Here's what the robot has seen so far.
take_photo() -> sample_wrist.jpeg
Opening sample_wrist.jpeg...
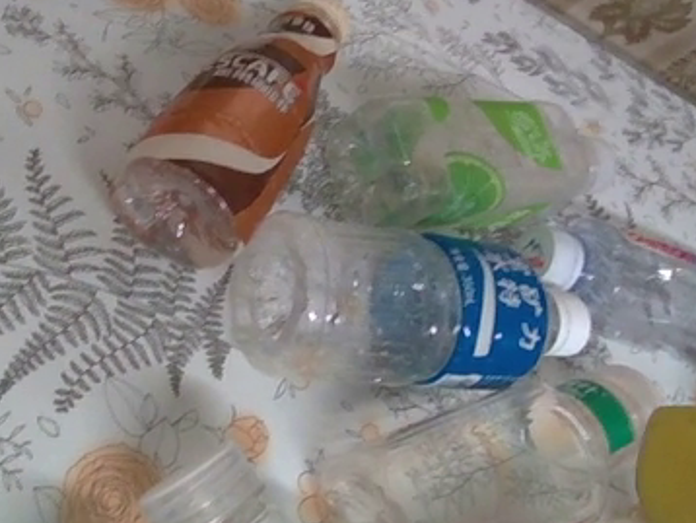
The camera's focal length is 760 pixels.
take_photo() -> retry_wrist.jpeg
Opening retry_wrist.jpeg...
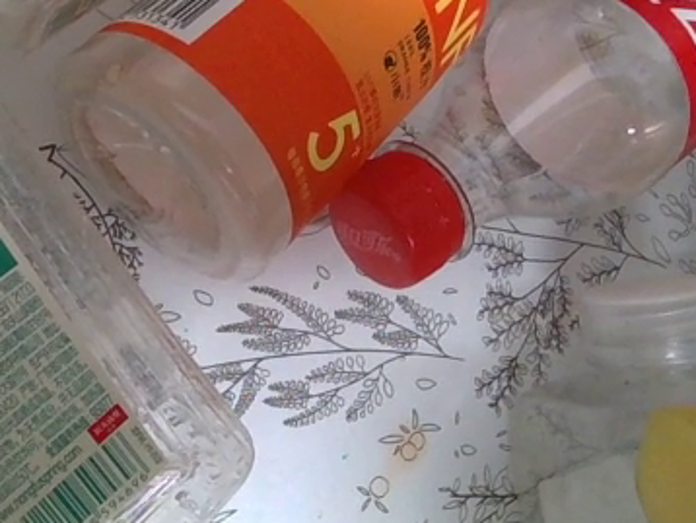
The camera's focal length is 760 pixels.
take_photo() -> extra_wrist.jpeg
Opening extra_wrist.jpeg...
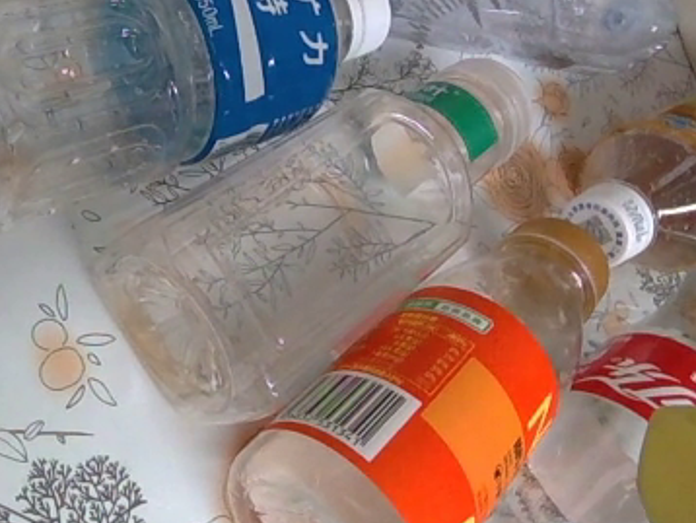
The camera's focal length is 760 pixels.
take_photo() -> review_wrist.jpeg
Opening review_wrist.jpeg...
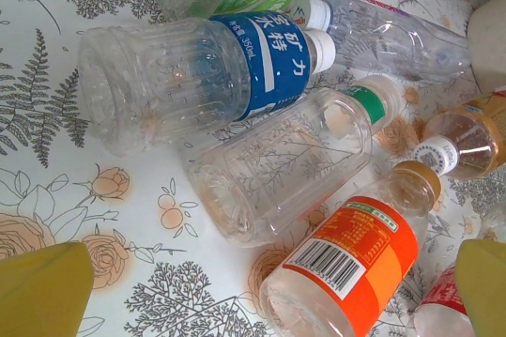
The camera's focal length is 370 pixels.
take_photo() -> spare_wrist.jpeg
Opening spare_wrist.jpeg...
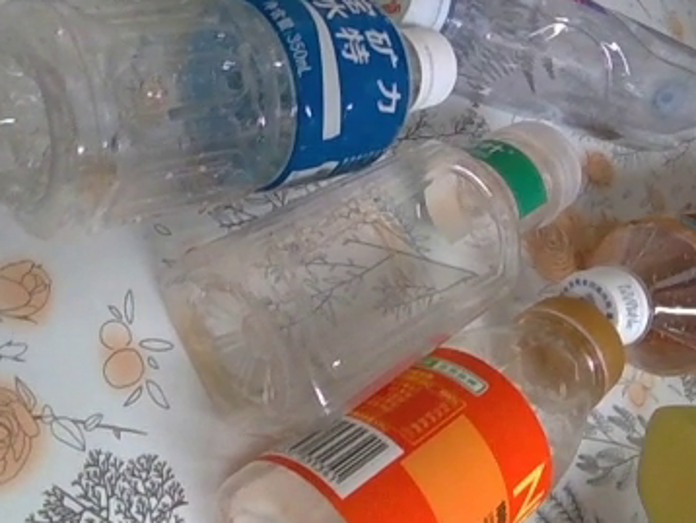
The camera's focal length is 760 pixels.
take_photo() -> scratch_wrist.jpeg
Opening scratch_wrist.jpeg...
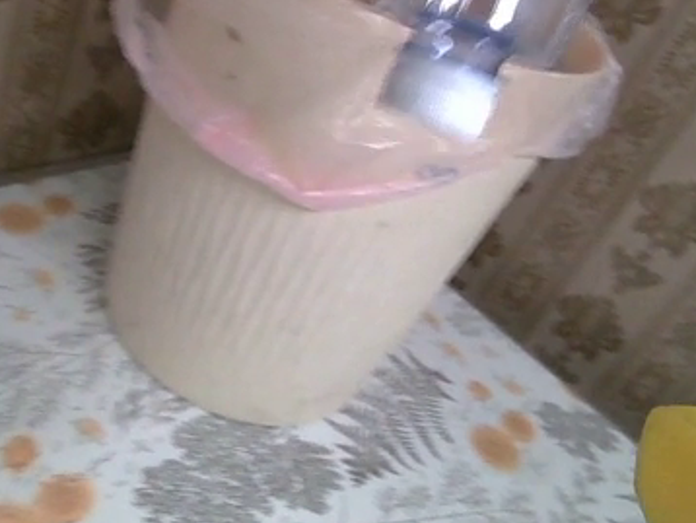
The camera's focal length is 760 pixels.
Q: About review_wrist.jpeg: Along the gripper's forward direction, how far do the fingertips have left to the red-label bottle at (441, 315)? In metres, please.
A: 0.094
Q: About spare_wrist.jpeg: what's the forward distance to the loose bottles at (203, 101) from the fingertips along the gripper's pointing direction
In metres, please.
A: 0.116
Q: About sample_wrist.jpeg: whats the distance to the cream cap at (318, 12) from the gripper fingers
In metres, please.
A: 0.297
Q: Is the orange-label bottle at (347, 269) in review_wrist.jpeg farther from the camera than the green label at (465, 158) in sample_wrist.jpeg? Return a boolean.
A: false
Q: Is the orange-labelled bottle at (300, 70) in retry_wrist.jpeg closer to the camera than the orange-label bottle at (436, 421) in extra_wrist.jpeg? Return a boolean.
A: true
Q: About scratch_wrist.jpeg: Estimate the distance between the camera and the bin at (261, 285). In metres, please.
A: 0.439
